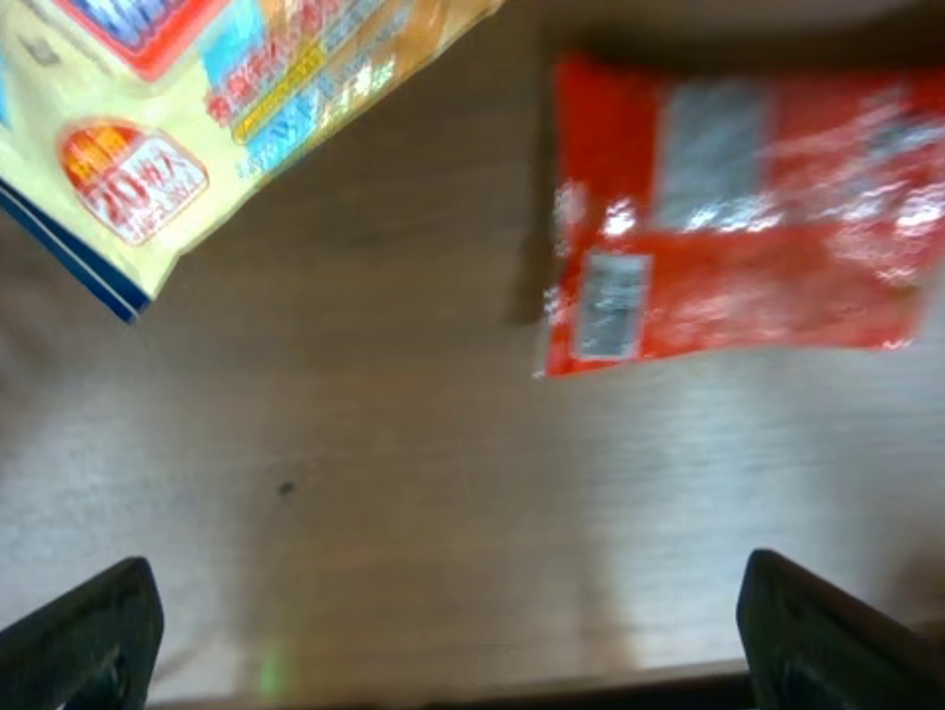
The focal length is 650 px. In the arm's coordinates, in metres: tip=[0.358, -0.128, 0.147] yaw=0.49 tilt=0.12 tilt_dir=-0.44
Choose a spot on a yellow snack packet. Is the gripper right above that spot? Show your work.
Yellow snack packet: at (118, 112)
Going straight down, the gripper lands at: (421, 217)
Offset right in the picture ≈ -0.084 m
Offset up in the picture ≈ 0.044 m
Picture right, in the arm's axes = (cos(yaw), sin(yaw)) = (cos(0.49), sin(0.49)) = (0.882, 0.471)
Picture up, in the arm's axes = (-sin(yaw), cos(yaw)) = (-0.471, 0.882)
Move = offset right × picture right + offset up × picture up = -0.084 × (0.882, 0.471) + 0.044 × (-0.471, 0.882) = (-0.095, -0.001) m
Goal = tip + move = (0.358, -0.128) + (-0.095, -0.001) = (0.263, -0.129) m
Distance to move = √((-0.095)² + (-0.001)²) = 0.095 m
Lined up (within 0.02 m)? 0.095 ≥ 0.02, so no
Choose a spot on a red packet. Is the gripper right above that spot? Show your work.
Red packet: at (774, 198)
Going straight down, the gripper lands at: (421, 217)
Offset right in the picture ≈ 0.112 m
Offset up in the picture ≈ 0.016 m
Picture right, in the arm's axes = (cos(yaw), sin(yaw)) = (cos(0.49), sin(0.49)) = (0.882, 0.471)
Picture up, in the arm's axes = (-sin(yaw), cos(yaw)) = (-0.471, 0.882)
Move = offset right × picture right + offset up × picture up = 0.112 × (0.882, 0.471) + 0.016 × (-0.471, 0.882) = (0.091, 0.067) m
Goal = tip + move = (0.358, -0.128) + (0.091, 0.067) = (0.449, -0.061) m
Distance to move = √(0.091² + 0.067²) = 0.113 m
Lined up (within 0.02 m)? 0.113 ≥ 0.02, so no
